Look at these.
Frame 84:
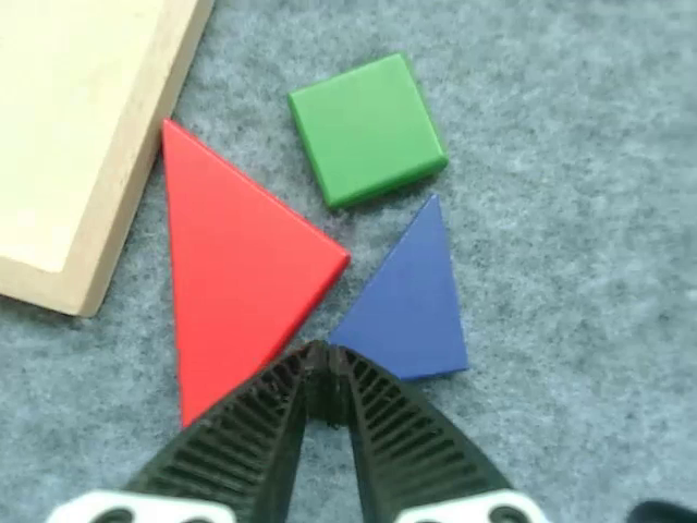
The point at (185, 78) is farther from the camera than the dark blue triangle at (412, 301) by 0.023m.
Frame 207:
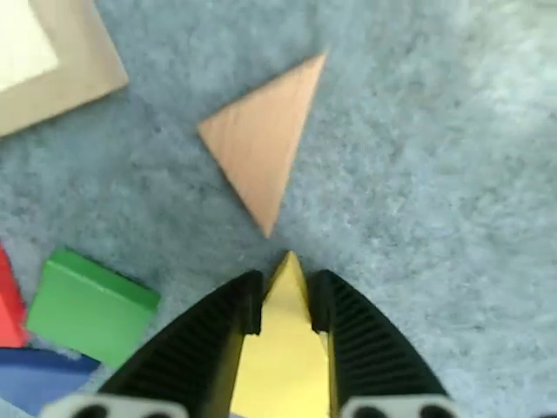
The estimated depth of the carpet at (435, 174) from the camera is 0.099m.
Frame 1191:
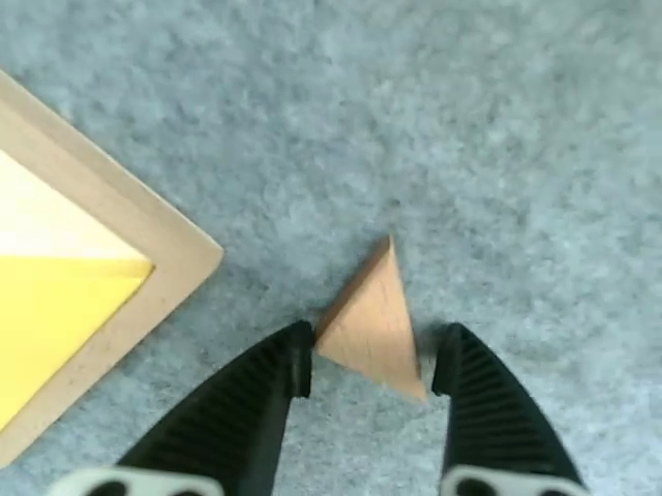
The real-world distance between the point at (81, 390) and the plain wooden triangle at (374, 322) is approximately 0.084m.
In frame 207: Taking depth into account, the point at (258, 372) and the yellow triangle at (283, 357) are 0.012m apart.
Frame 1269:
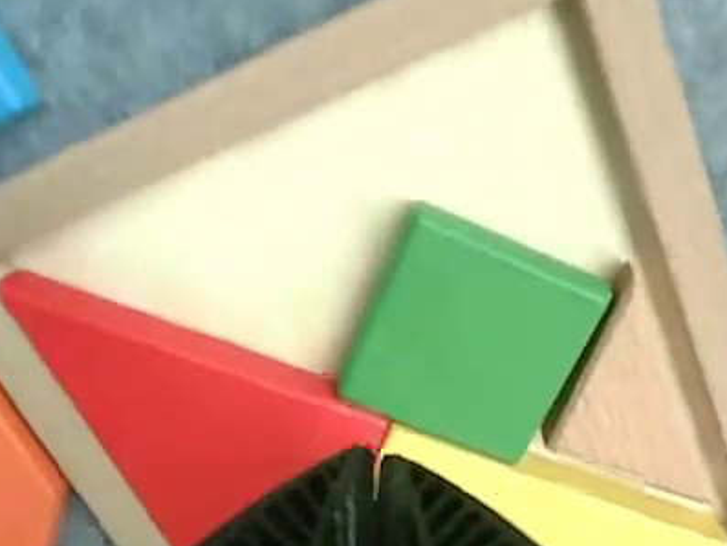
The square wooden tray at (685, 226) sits 0.127m from the camera.
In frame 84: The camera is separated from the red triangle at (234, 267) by 0.130m.
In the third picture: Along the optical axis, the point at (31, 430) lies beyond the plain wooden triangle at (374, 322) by 0.031m.
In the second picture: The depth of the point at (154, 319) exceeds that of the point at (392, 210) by 0.032m.
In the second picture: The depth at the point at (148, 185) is 0.112m.
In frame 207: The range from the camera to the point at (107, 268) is 0.129m.
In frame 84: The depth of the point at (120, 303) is 0.140m.
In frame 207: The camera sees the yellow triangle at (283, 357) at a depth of 0.124m.
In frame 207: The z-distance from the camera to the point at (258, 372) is 0.129m.
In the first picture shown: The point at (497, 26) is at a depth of 0.146m.
